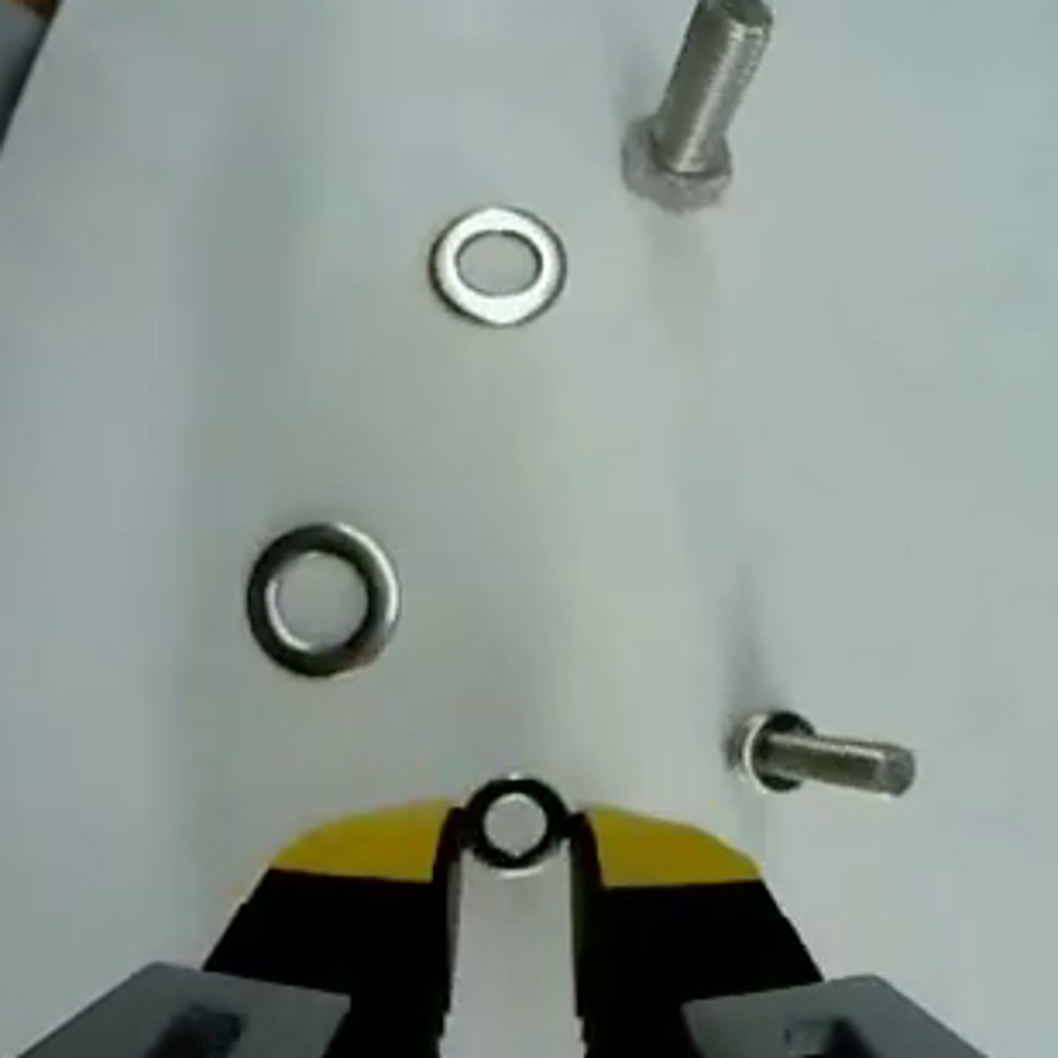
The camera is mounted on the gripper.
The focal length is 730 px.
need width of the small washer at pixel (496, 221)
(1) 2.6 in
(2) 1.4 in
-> (2) 1.4 in
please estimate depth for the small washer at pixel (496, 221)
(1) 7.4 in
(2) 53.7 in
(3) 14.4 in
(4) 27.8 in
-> (1) 7.4 in
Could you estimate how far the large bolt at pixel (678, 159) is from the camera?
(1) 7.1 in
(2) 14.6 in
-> (1) 7.1 in
